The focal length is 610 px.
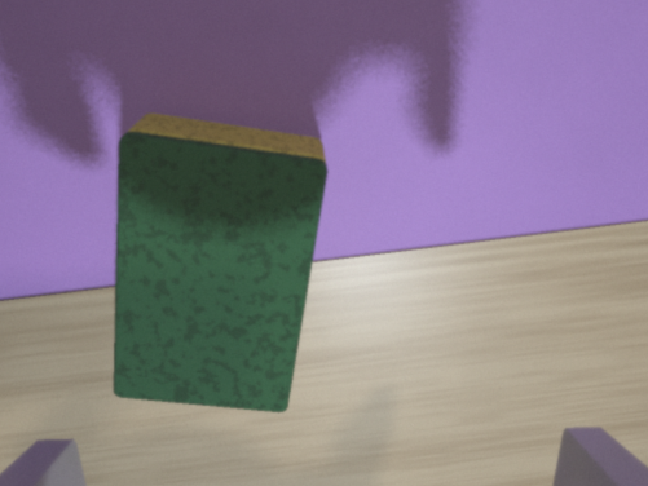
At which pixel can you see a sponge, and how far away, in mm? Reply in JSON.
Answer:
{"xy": [212, 260], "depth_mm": 174}

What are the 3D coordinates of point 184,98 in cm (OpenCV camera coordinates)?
(-4.3, -4.4, 18.7)

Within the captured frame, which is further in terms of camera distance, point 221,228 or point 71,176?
point 71,176

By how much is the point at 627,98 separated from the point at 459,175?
0.058 m

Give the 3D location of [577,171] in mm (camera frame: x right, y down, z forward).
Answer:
(85, -24, 202)

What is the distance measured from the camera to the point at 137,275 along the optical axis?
175 millimetres

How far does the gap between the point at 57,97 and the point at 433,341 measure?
0.152 metres

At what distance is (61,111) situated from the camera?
0.613 ft

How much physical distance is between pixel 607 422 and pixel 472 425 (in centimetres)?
5.6

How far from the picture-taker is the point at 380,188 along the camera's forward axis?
0.201 meters

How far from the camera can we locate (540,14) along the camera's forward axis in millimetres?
182

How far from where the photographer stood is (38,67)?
181mm

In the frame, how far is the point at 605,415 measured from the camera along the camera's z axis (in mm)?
244

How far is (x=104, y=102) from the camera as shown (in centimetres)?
18.6

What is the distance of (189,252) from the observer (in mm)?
173

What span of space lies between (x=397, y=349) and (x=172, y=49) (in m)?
0.130
